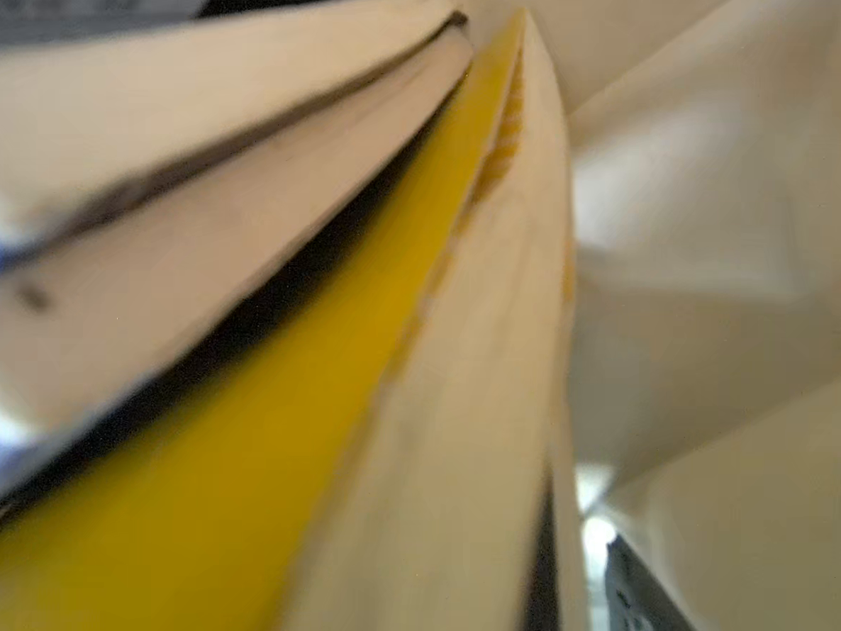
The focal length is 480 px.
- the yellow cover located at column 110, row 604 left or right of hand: left
